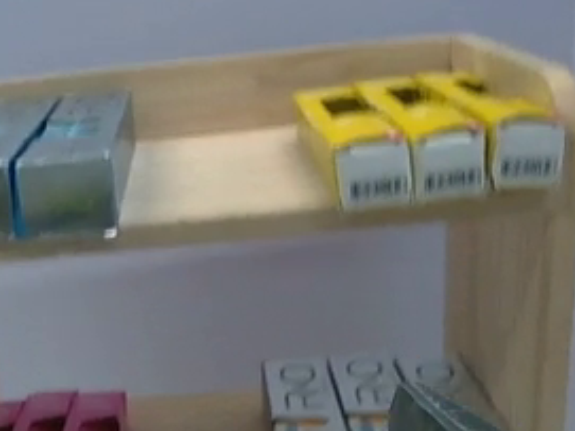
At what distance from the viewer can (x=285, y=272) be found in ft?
2.634

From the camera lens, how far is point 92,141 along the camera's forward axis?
16.86 inches

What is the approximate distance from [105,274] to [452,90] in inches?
16.38

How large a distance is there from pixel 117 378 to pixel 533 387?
0.464 meters

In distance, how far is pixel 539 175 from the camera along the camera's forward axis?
1.406 feet

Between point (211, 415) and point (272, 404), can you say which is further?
point (211, 415)

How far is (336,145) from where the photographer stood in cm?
40.7

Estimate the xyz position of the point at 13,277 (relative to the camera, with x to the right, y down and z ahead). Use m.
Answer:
(-0.266, 0.059, 0.785)

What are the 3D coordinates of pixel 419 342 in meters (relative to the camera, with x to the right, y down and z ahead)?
(0.128, 0.127, 0.836)

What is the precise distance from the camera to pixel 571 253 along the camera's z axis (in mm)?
451

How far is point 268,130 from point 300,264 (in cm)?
23.3

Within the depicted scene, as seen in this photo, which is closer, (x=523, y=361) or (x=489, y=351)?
(x=523, y=361)

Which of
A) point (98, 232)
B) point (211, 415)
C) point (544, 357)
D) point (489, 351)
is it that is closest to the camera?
point (98, 232)

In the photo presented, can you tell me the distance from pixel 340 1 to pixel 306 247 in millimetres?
221

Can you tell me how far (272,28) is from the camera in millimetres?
735

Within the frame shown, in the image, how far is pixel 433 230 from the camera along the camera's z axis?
79.7 centimetres

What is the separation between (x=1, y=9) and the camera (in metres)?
0.712

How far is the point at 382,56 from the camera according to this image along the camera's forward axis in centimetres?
60.5

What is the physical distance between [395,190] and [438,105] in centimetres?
7.3

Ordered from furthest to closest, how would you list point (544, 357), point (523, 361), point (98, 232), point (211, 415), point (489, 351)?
point (211, 415)
point (489, 351)
point (523, 361)
point (544, 357)
point (98, 232)

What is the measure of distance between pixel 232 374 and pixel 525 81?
0.465 meters

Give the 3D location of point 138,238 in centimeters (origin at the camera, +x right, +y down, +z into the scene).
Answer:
(-7.6, 1.2, 42.2)
